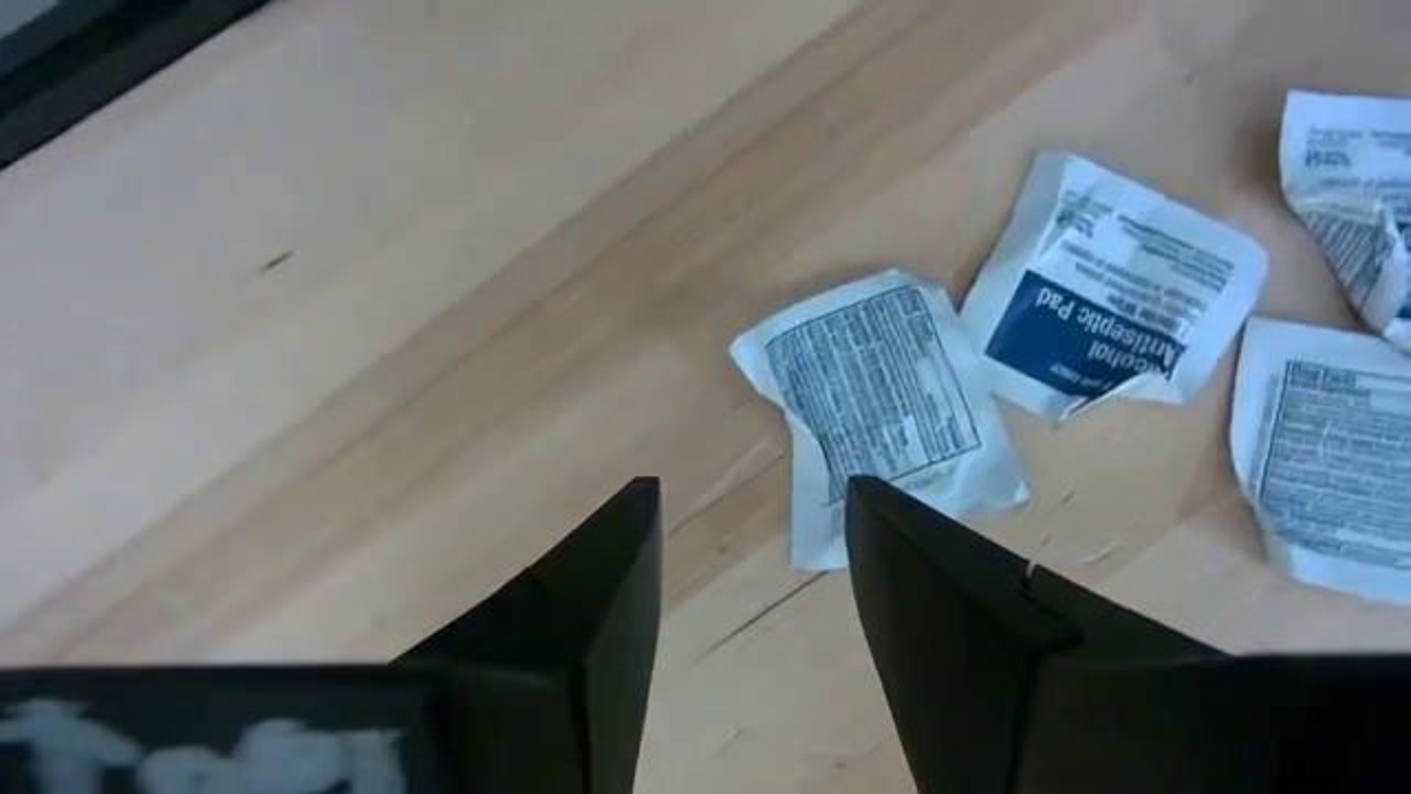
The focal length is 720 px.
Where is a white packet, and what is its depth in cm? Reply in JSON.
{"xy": [860, 360], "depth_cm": 13.9}
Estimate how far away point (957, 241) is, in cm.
14.2
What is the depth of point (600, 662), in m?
0.065
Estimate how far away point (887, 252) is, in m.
0.142
